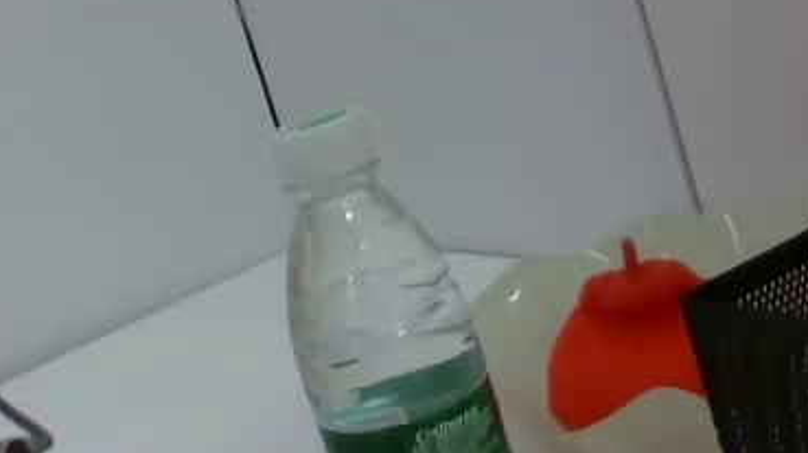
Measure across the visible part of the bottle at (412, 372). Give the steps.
Physical size ≈ 5.7 cm
Endpoints: (310, 404), (480, 352)
Size in pixels = √((480 − 310)² + (404 − 352)²) = 178 px
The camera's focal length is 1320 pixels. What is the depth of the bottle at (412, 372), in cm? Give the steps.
Distance = focal length × physical size ÷ size in pixels = 1320 × 5.7 ÷ 178 = 42.3 cm
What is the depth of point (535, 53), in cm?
74.9
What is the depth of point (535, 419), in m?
0.53
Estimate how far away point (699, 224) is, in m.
0.61
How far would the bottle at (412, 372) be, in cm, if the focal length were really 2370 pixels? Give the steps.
Distance = focal length × physical size ÷ size in pixels = 2370 × 5.7 ÷ 178 = 75.9 cm
